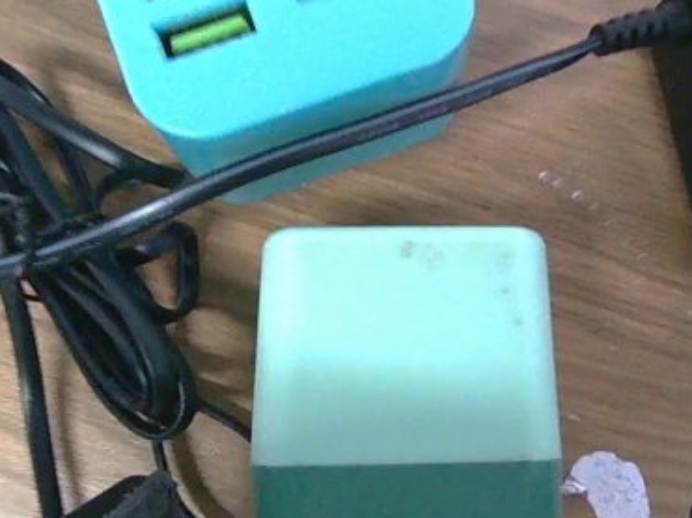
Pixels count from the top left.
The spot at pixel (x=620, y=386) — depth?
Answer: 11.8 centimeters
Estimate how far the spot at pixel (x=441, y=349) lies from the spot at pixel (x=493, y=479) in the physical scene.
Answer: 1.8 centimeters
Check which of the spot at pixel (x=551, y=489) and the spot at pixel (x=12, y=97) is farther from the camera.
Answer: the spot at pixel (x=12, y=97)
Need depth of the spot at pixel (x=493, y=479) from the camera.
Answer: 9.1 centimeters
I need to know which is nearer the camera, the spot at pixel (x=441, y=349) or the spot at pixel (x=86, y=399).
Answer: the spot at pixel (x=441, y=349)
Say how far the spot at pixel (x=86, y=399) is from the spot at pixel (x=116, y=36).
Answer: 5.8 centimeters
